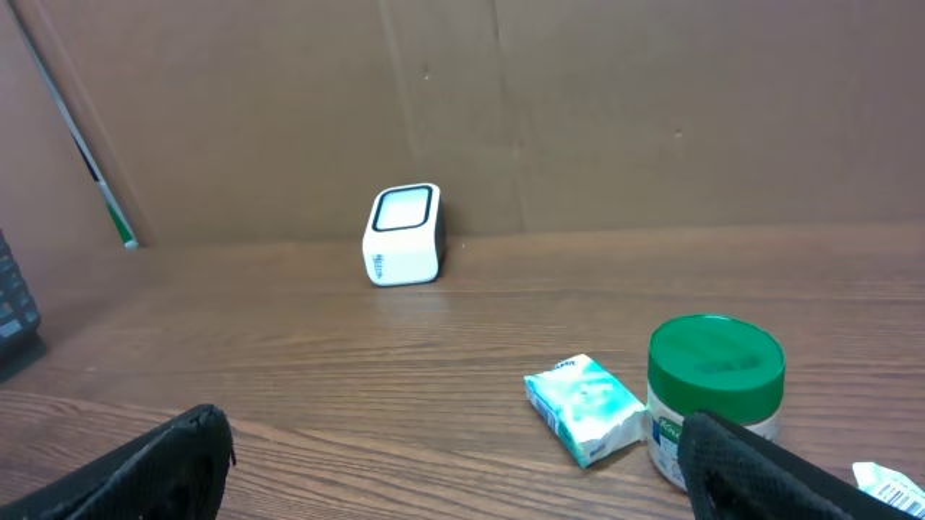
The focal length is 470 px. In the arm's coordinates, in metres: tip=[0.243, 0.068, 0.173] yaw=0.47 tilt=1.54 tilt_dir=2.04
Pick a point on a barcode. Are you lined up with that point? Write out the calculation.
Barcode: at (891, 493)
Spot straight below the gripper: below the picture
Gap right in the picture ≈ 0.173 m
Gap up in the picture ≈ 0.074 m
Picture right, in the arm's axes = (cos(yaw), sin(yaw)) = (cos(0.47), sin(0.47)) = (0.892, 0.453)
Picture up, in the arm's axes = (-sin(yaw), cos(yaw)) = (-0.453, 0.892)
Move = gap right × picture right + gap up × picture up = 0.173 × (0.892, 0.453) + 0.074 × (-0.453, 0.892) = (0.121, 0.144) m
New position = tip + move = (0.243, 0.068) + (0.121, 0.144) = (0.364, 0.212) m
Length of the move = √(0.121² + 0.144²) = 0.188 m
Lined up (within 0.02 m)? 0.188 ≥ 0.02, so no
